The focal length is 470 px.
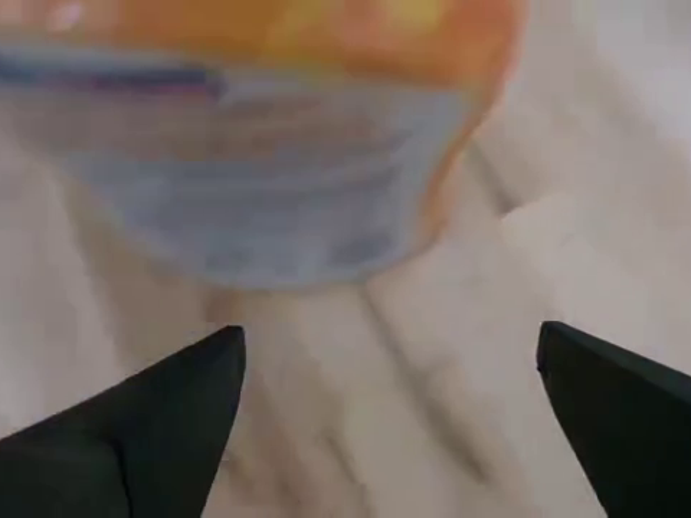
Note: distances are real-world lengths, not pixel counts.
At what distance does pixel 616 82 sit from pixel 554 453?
17.0cm

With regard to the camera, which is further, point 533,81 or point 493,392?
point 533,81

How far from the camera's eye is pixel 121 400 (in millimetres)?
68

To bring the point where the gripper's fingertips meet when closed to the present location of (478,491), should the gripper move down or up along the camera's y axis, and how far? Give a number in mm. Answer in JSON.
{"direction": "down", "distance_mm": 67}

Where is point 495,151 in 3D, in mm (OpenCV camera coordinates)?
(67, -48, 209)

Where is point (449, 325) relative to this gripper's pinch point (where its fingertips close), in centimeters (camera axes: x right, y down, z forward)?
(3.1, 0.8, 7.9)

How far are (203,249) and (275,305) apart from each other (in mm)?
39

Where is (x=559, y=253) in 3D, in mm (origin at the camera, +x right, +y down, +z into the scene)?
(90, -2, 196)

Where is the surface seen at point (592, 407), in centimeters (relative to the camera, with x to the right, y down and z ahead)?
(4.6, 2.8, 8.6)

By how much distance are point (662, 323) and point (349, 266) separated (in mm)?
130

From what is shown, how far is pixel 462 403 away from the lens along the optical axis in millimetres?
180

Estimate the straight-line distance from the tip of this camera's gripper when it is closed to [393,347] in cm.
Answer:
7.9

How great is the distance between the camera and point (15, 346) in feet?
0.612

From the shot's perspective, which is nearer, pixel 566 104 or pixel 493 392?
pixel 493 392

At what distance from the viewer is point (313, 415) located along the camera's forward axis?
179mm

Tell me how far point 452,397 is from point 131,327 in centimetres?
13.1

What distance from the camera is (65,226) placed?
0.201 metres

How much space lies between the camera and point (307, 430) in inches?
7.00

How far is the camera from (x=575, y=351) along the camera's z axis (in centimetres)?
9.1

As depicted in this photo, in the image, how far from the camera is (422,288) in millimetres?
193

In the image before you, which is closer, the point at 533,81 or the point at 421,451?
the point at 421,451

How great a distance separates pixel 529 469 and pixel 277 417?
0.097 metres

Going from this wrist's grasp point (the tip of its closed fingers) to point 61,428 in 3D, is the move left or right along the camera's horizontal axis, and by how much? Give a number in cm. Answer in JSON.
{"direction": "left", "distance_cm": 4.7}

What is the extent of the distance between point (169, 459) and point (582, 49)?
0.809ft

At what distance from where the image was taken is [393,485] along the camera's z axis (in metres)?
0.172
